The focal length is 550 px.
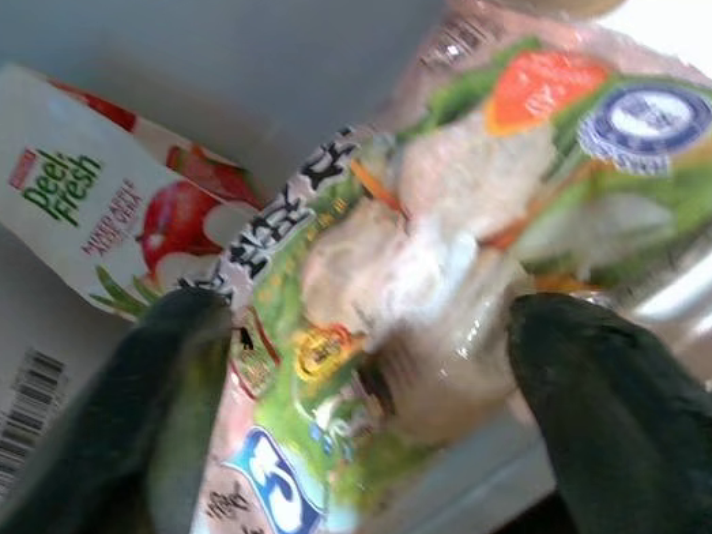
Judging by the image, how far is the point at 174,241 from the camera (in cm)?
22.9

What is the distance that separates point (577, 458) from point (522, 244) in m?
0.04

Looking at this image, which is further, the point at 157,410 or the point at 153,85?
the point at 153,85

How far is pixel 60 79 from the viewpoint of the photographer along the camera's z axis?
232 millimetres

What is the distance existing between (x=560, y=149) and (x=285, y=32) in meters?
0.18

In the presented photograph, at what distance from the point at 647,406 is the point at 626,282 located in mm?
52

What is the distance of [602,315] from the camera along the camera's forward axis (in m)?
0.09

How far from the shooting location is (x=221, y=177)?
25.0 centimetres

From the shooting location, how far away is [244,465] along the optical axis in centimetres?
13.8

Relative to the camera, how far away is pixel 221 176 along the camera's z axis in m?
0.25

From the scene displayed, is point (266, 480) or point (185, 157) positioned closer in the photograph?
point (266, 480)

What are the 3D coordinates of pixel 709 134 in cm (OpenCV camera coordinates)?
(6.7, -2.5, 10.7)

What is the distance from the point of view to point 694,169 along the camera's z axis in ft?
0.35

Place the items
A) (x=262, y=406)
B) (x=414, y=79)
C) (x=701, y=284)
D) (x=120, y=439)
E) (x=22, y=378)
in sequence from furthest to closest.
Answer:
(x=22, y=378) → (x=414, y=79) → (x=262, y=406) → (x=701, y=284) → (x=120, y=439)

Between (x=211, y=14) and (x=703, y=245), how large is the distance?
0.22 metres

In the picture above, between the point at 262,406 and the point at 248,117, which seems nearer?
the point at 262,406

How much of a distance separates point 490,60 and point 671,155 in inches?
2.42

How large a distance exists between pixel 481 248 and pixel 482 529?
0.08 metres

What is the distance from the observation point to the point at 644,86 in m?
0.12

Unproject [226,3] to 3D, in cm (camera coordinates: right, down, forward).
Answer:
(-5.8, -11.8, 24.1)

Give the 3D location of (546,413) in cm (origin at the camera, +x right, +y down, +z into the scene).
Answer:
(3.1, 2.4, 9.1)

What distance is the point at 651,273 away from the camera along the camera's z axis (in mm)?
113

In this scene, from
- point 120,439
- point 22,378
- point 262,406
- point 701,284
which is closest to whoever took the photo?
point 120,439
